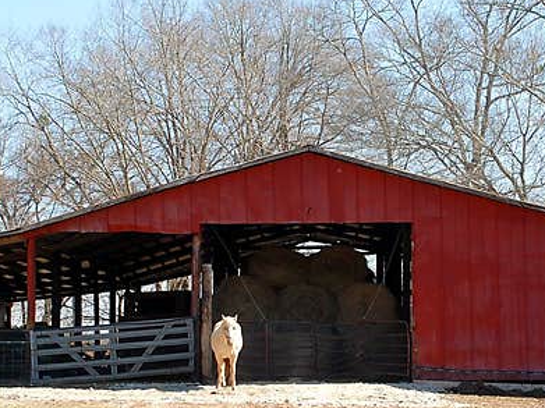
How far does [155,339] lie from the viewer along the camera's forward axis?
22221 mm

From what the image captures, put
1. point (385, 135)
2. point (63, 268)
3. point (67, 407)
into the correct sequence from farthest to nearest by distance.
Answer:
point (385, 135)
point (63, 268)
point (67, 407)

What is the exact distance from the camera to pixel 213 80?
46463 millimetres

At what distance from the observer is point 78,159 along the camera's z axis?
4766cm

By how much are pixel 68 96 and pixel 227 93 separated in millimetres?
7002

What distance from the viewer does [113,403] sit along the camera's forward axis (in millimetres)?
17625

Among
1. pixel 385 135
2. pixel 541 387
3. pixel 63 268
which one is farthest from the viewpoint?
pixel 385 135

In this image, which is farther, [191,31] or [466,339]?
[191,31]

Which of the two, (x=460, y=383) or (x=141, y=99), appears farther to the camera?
(x=141, y=99)

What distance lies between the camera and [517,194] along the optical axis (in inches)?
1714

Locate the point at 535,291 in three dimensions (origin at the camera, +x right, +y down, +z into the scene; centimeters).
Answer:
(540, 179, 2139)

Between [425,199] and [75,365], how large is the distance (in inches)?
313

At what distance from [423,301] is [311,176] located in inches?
136

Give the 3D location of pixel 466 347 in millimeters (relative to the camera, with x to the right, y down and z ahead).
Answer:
(3981, 2943, 21458)

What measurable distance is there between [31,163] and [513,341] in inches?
1290

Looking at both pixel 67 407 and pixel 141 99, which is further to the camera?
pixel 141 99

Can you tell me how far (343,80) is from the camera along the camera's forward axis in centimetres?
4602

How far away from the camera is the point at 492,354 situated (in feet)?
70.1

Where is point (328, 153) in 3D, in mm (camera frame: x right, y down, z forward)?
(1142, -1017, 21712)

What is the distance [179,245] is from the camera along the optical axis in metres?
26.4

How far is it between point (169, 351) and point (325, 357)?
138 inches

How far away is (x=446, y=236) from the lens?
71.3 feet

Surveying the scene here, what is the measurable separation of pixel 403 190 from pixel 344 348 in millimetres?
3687
